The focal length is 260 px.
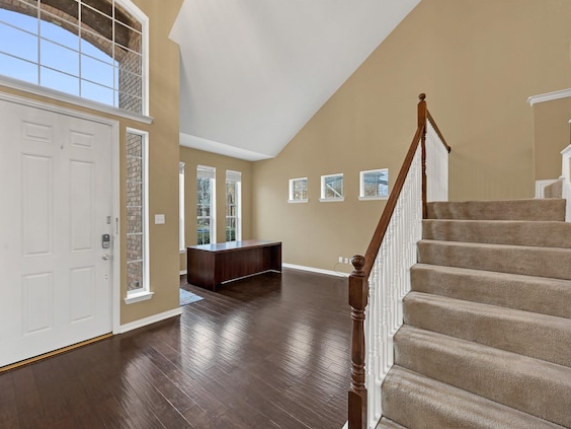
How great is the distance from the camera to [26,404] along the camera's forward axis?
5.98 ft

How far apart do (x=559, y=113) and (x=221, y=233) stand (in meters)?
6.10

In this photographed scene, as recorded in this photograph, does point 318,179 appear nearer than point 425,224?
No

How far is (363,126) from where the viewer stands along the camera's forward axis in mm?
5338

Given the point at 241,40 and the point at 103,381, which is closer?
the point at 103,381

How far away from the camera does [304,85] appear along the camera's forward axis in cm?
519

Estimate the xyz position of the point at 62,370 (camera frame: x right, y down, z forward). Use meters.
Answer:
(-1.96, 1.36, 2.21)

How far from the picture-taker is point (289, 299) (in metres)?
4.19

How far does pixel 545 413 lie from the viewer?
134 cm

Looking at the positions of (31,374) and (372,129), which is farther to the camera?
(372,129)

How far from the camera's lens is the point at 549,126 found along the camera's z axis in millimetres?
3196

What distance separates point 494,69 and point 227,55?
157 inches

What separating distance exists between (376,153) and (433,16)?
2.33 m

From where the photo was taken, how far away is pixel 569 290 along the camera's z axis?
5.41 ft

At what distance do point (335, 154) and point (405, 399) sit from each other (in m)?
4.83

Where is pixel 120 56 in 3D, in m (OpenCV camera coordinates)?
(-2.01, -1.93, 3.11)

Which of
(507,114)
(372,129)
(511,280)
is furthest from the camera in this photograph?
(372,129)

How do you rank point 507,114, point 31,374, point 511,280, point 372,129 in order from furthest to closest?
1. point 372,129
2. point 507,114
3. point 31,374
4. point 511,280

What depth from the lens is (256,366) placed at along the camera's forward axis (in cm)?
237

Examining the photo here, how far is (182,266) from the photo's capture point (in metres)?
5.91

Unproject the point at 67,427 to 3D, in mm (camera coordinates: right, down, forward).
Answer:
(-1414, 1374, 1641)

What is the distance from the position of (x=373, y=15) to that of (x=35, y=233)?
18.5ft

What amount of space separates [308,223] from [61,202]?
4640mm
